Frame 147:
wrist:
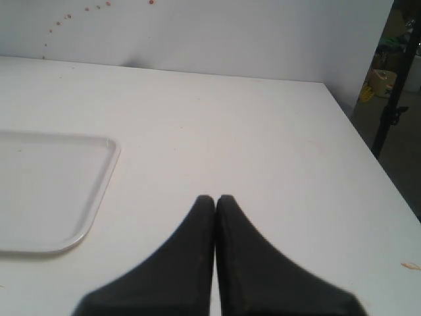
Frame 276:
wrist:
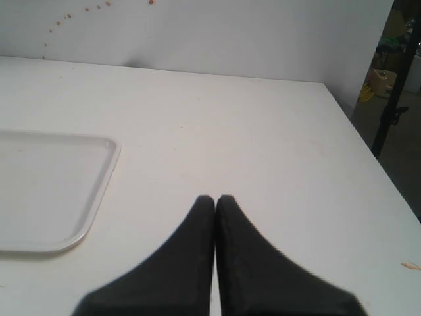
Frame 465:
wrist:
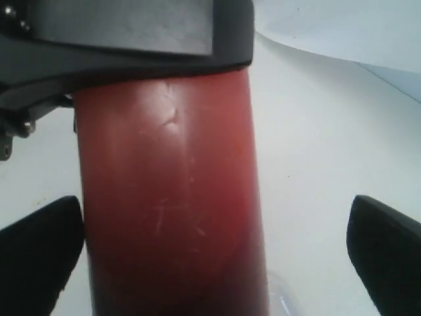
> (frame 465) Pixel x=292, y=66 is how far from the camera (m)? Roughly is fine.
about 0.60 meters
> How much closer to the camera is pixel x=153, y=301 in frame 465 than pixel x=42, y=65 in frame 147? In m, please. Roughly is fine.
0.58 meters
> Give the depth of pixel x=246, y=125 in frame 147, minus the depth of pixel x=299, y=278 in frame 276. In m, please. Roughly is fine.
0.48 meters
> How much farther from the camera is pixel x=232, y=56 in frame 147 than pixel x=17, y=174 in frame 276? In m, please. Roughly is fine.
0.30 meters
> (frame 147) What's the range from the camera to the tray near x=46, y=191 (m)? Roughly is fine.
about 0.37 meters
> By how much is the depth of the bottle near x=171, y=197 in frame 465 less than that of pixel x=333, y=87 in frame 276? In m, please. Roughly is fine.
0.64 meters
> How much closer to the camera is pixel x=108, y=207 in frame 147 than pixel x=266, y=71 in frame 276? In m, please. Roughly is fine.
0.35 meters
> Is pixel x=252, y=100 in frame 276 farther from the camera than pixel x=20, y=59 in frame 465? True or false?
true
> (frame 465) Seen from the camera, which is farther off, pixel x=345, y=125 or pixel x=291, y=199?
pixel x=345, y=125
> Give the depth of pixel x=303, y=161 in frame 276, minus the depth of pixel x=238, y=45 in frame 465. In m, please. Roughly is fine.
0.38 meters
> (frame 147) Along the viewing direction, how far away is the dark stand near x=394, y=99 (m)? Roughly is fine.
about 0.73 meters
